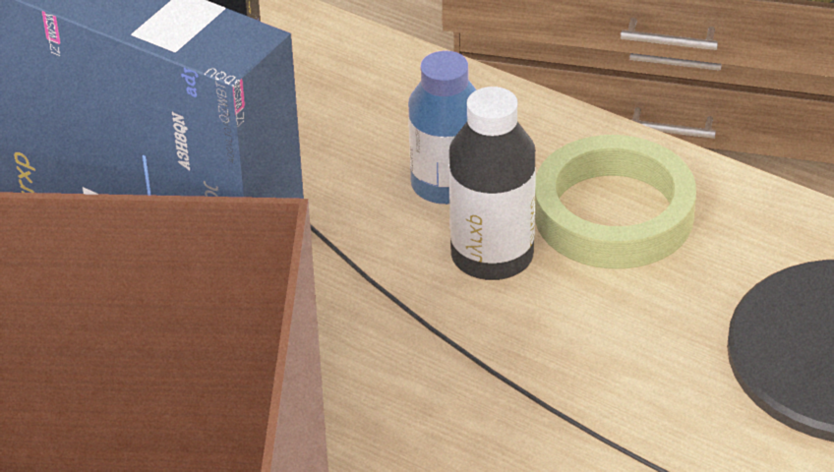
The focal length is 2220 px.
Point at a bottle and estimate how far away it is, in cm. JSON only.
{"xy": [437, 122], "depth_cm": 139.6}
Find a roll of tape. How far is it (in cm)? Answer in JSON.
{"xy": [615, 239], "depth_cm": 137.7}
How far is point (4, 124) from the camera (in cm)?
120.9
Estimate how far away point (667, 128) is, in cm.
282.6
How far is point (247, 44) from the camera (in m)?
1.10
